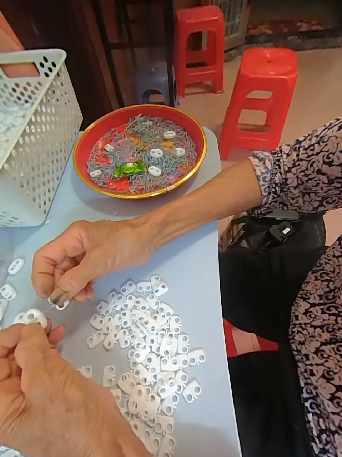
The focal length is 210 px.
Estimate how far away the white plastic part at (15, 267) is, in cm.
29.2
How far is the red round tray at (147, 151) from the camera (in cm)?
36.9
